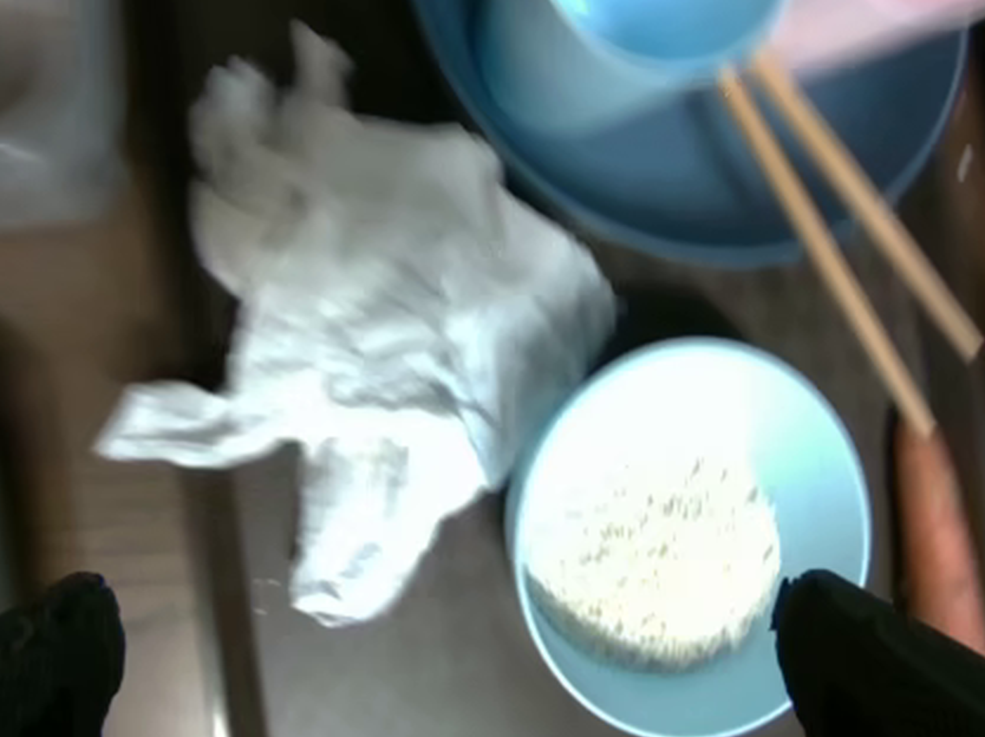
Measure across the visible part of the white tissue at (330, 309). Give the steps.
Physical size ≈ 12.0 cm
Endpoints: (207, 467), (468, 135)
Size in the image = √((468 - 207)² + (467 - 135)²) = 422 px
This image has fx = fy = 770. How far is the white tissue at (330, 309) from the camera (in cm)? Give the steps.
Depth = focal length · physical size / size in the image = 770 · 12.0 / 422 = 21.9 cm
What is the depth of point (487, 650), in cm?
26.1
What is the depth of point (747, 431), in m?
0.261
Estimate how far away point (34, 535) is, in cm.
23.1
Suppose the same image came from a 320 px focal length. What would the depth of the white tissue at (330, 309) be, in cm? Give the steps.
Depth = focal length · physical size / size in the image = 320 · 12.0 / 422 = 9.1 cm
